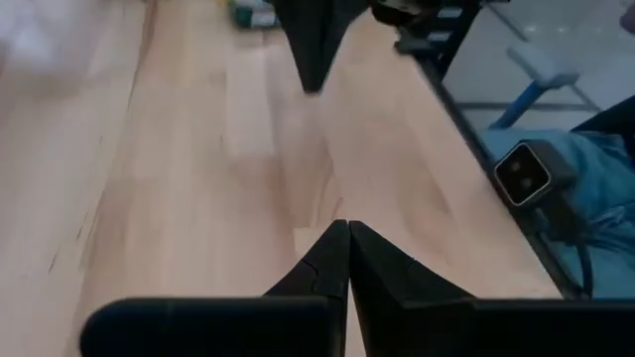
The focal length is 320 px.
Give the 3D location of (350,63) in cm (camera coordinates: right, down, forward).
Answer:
(3.8, -14.7, 40.0)

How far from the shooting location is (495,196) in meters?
0.296

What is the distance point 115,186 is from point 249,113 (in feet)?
0.442

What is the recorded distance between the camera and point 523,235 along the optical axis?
273 millimetres

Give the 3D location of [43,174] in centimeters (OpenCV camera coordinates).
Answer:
(-21.6, -0.6, 24.8)

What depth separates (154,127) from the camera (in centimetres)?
29.3

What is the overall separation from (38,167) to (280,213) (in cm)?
19.5

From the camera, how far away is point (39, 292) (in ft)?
0.647

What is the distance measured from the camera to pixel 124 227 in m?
0.230

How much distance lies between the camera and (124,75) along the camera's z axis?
0.330 m

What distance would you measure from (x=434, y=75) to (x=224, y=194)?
0.305m

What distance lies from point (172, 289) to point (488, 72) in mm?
2061

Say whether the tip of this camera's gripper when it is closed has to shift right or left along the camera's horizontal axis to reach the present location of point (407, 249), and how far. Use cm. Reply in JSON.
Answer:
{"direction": "right", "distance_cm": 5.8}

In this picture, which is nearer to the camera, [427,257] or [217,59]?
[427,257]

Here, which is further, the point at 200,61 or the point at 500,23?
the point at 500,23

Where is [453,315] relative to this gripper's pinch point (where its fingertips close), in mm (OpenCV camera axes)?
(6, -3, -71)

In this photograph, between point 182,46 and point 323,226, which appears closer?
point 323,226

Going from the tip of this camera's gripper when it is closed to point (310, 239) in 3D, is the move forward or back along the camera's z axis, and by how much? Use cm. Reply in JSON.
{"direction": "forward", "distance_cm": 13.5}

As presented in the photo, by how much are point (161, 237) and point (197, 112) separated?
13.5cm

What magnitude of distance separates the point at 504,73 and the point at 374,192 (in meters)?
1.979

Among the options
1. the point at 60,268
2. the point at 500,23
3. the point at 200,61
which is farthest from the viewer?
the point at 500,23

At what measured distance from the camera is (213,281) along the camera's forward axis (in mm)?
216

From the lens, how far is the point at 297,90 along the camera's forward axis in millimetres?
353

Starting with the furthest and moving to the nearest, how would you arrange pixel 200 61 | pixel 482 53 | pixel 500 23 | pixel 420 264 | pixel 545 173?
pixel 500 23, pixel 482 53, pixel 200 61, pixel 545 173, pixel 420 264

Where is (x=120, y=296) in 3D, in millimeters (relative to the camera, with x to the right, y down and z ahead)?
(-127, 73, 202)

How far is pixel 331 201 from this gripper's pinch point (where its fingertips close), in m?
0.159

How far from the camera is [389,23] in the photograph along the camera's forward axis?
0.275 meters
